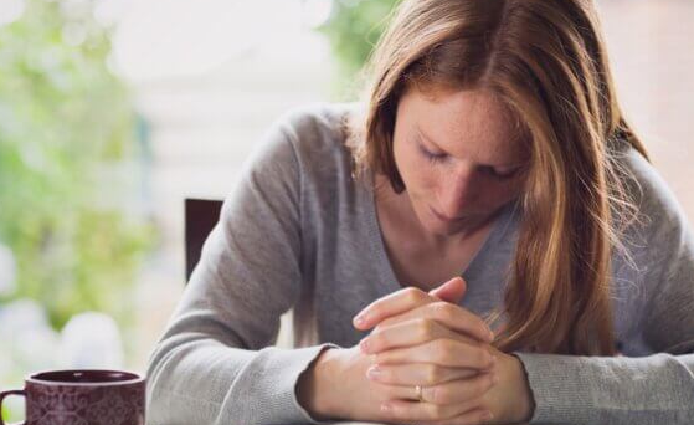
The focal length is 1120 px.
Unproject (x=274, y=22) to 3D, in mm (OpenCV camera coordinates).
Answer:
(-278, -731, 4307)

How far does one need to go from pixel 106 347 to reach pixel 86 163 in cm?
123

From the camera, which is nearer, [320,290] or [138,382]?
[138,382]

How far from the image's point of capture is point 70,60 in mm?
4226

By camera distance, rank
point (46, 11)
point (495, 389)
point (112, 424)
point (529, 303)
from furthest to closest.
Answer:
point (46, 11)
point (529, 303)
point (495, 389)
point (112, 424)

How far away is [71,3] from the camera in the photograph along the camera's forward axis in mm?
4287

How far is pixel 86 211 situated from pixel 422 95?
3.14 metres

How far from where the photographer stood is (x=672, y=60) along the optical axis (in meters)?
4.41

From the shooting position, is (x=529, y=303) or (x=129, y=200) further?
(x=129, y=200)

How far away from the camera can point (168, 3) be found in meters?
4.26

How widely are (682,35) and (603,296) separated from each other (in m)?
3.26

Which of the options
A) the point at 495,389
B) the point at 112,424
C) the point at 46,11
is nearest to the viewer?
the point at 112,424

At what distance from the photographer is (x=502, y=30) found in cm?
133

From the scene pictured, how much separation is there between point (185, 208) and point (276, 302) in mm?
239

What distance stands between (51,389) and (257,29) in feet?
11.3

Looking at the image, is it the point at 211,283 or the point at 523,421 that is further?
the point at 211,283

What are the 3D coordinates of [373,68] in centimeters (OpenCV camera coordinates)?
(4, -19, 151)

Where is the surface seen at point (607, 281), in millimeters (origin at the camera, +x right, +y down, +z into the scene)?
(328, 87, 1411)

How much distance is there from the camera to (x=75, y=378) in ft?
3.46

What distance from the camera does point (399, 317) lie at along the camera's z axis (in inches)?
46.4

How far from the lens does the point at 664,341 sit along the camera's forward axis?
1466 mm

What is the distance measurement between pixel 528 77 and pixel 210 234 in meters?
0.54

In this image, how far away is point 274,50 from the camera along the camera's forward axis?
172 inches
